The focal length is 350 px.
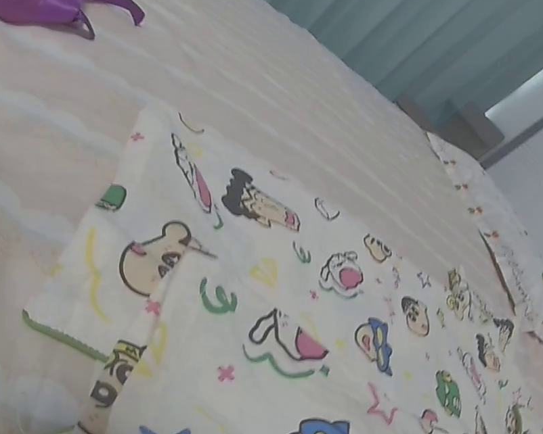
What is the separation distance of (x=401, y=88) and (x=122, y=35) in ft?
5.011

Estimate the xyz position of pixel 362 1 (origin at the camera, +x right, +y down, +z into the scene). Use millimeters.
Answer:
(345, -857, 1307)

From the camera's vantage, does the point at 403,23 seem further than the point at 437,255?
Yes

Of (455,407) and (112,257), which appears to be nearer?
(112,257)

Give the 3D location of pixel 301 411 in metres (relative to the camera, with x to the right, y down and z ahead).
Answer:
(0.015, 0.091, 0.148)

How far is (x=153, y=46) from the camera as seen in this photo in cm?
34.4

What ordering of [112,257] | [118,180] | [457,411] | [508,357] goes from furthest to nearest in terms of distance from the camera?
1. [508,357]
2. [457,411]
3. [118,180]
4. [112,257]

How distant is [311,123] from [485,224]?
0.645m

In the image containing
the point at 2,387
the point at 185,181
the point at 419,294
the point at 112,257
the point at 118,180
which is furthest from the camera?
the point at 419,294

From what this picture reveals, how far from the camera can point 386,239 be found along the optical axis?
382 mm

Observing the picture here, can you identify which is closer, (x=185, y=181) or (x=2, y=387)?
(x=2, y=387)

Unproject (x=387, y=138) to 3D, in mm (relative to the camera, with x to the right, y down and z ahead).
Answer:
(252, -180, 770)

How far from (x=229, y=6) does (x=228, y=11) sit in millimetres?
54

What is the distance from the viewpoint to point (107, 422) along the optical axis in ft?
0.318

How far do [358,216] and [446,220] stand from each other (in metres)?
0.405

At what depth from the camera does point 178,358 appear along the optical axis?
129mm

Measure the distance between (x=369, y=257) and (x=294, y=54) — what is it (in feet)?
1.836

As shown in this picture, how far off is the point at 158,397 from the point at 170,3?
53.0 cm

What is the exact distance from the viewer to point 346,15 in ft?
4.414

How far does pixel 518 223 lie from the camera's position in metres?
1.045

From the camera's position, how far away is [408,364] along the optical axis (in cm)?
24.9

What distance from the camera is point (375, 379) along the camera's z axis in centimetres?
20.9

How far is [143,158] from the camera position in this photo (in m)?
0.203
